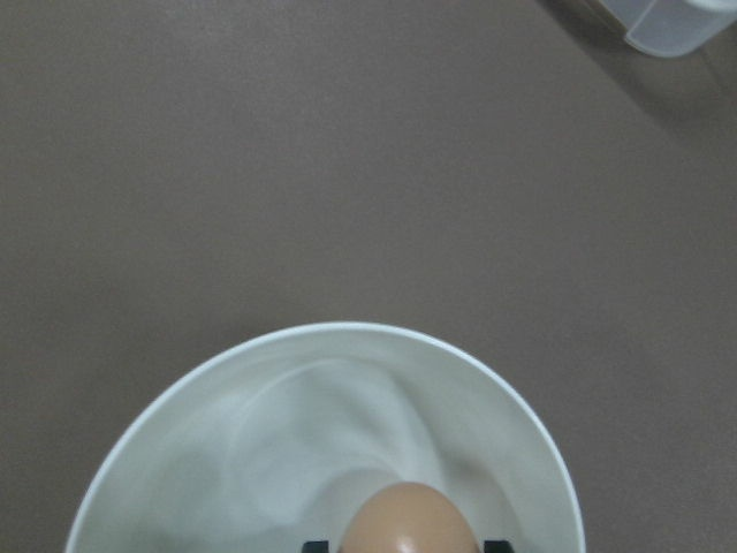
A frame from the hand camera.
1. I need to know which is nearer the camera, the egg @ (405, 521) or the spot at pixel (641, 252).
egg @ (405, 521)
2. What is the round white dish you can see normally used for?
Holding or serving food
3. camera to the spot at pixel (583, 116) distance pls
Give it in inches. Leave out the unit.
7.7
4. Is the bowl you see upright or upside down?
The bowl is upright, with its open side facing up.
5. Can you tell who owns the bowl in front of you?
No, I can't tell from the photo who owns the bowl.
